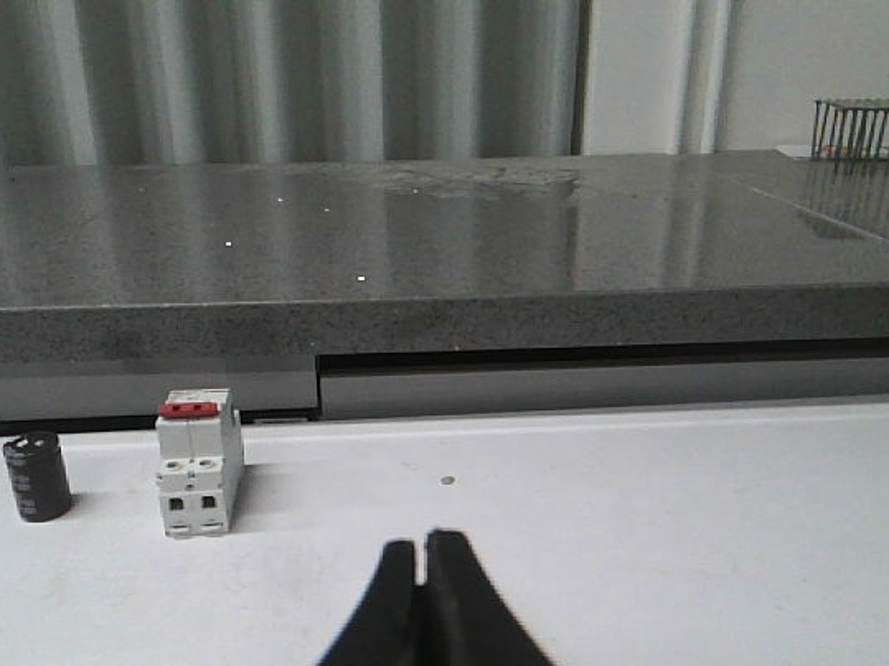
Question: How far off is the black cylinder at 37,475 from whoever took this picture? Reply in plain English.
Answer: Its depth is about 18.5 inches.

Question: What's the range from the camera to the red switch at 197,467? Reply in plain English.
Answer: I'd estimate 17.8 inches.

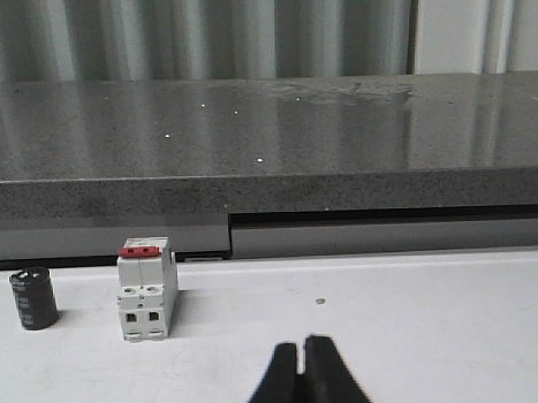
Question: How far off is the red switch at 148,289 from whoever took this picture? Reply in plain English.
Answer: Its depth is about 17.9 inches.

Question: What's the range from the camera to the black cylinder at 33,297? Reply in plain English.
Answer: I'd estimate 18.5 inches.

